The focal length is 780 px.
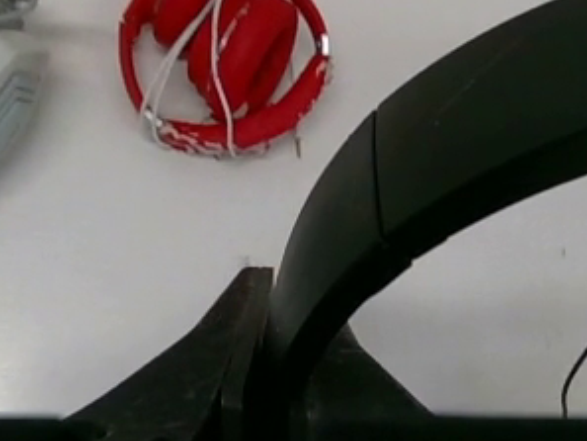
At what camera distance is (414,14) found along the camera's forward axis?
2.096 feet

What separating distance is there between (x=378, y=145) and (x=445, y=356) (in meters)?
0.51

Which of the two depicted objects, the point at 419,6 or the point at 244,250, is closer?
the point at 244,250

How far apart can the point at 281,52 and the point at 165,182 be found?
123mm

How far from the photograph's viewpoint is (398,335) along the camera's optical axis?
569 millimetres

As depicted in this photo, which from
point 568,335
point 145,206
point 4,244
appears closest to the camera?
point 4,244

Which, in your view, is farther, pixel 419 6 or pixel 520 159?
pixel 419 6

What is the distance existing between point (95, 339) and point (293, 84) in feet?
0.71

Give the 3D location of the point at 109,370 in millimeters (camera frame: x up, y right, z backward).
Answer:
(-96, -118, -503)

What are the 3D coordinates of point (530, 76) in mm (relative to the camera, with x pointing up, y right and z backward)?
(15, 24, -78)

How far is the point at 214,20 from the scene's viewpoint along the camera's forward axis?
0.50 metres

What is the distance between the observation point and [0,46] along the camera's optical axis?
43.3 centimetres

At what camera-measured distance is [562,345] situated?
2.002 feet

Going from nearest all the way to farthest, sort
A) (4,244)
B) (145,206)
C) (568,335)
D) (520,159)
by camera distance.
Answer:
(520,159) < (4,244) < (145,206) < (568,335)

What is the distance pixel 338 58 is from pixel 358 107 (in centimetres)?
4.3

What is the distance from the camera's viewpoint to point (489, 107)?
78mm

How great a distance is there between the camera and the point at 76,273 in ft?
1.67

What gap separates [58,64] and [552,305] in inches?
16.38

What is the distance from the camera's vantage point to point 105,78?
546 millimetres

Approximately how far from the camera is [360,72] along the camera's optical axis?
2.004 feet

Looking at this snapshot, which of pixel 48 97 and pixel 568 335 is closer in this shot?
pixel 48 97

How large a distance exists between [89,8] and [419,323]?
1.084 ft

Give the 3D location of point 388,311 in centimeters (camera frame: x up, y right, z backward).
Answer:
(-6.7, 7.0, -57.1)
